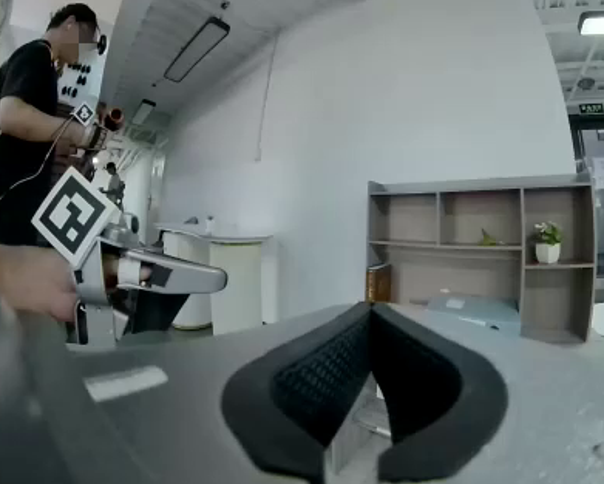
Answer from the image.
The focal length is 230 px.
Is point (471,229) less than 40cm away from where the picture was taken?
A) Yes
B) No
B

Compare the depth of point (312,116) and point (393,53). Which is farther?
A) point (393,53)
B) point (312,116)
B

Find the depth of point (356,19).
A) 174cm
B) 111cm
B

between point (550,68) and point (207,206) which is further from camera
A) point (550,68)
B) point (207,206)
B

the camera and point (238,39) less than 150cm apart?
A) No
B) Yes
A

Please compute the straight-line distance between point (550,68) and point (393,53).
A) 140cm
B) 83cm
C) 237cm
B

